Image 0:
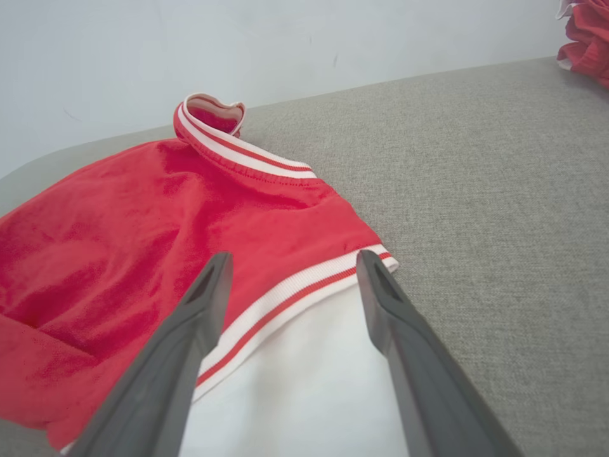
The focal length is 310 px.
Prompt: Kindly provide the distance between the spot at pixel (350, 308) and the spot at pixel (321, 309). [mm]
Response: 13 mm

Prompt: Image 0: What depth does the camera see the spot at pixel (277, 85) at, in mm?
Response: 537 mm

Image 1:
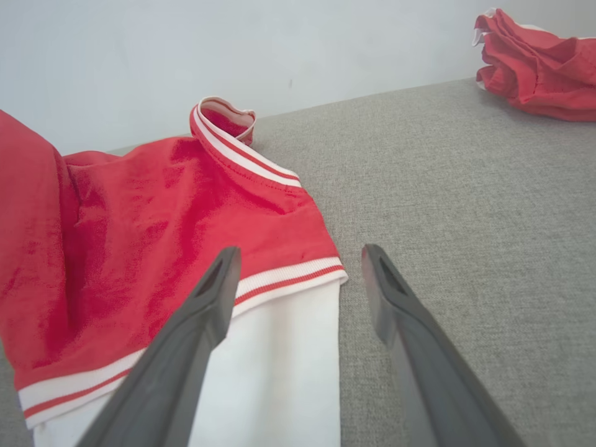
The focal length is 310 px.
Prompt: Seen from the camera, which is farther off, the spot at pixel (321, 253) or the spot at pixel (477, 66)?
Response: the spot at pixel (477, 66)

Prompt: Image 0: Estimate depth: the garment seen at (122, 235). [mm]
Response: 187 mm

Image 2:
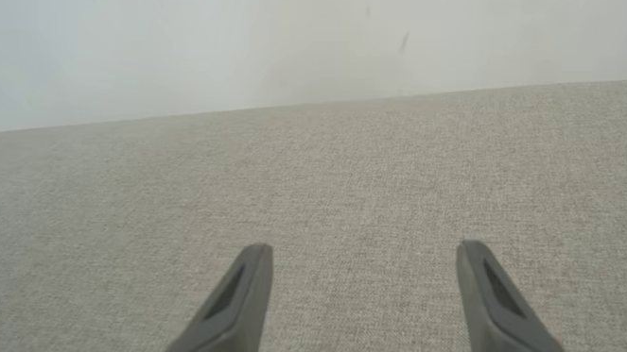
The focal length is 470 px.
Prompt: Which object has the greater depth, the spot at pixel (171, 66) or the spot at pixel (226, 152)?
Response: the spot at pixel (171, 66)

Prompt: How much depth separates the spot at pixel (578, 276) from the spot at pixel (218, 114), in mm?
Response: 249 mm

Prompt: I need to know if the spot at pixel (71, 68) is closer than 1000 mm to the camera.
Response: yes

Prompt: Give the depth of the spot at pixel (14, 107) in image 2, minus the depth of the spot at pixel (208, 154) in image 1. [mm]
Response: 463 mm

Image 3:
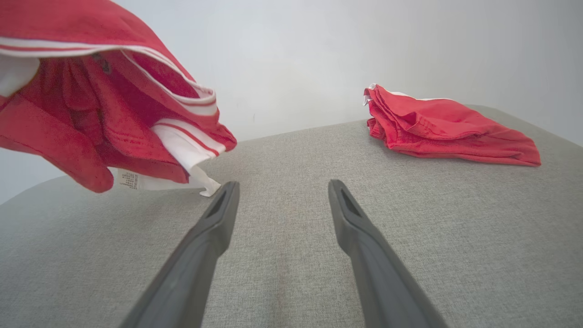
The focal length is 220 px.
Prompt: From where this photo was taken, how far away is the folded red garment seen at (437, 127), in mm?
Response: 240 mm

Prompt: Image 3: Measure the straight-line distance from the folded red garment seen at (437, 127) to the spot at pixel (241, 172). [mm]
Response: 246 mm

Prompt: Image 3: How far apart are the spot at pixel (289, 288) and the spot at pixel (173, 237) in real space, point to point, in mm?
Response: 136 mm

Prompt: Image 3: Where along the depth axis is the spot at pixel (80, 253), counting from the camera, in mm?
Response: 229 mm

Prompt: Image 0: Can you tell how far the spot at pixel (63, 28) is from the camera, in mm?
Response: 545 mm

